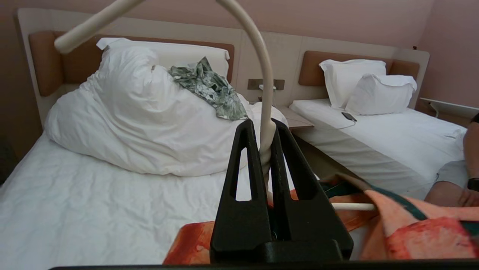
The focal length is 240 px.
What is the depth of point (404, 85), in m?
2.052
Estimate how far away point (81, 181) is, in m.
0.869
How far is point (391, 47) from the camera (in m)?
2.397
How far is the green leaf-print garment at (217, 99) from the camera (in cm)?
106.8
